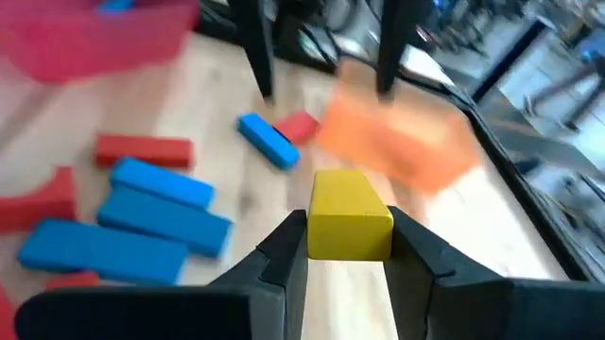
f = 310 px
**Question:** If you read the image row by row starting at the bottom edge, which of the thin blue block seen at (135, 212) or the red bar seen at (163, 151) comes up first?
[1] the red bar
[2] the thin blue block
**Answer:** [2]

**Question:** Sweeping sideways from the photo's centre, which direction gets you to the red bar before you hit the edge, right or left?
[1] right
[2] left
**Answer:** [2]

